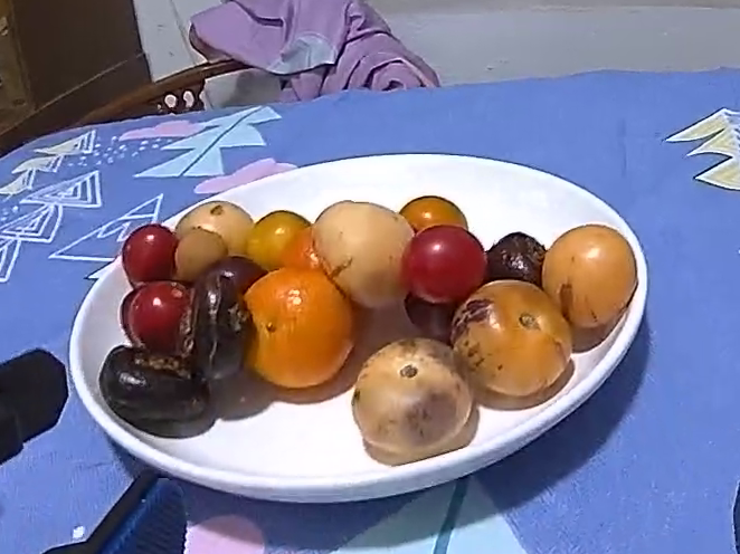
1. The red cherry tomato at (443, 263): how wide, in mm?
31 mm.
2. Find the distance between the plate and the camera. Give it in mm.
246 mm.
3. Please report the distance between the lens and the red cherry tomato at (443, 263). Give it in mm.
248 mm.
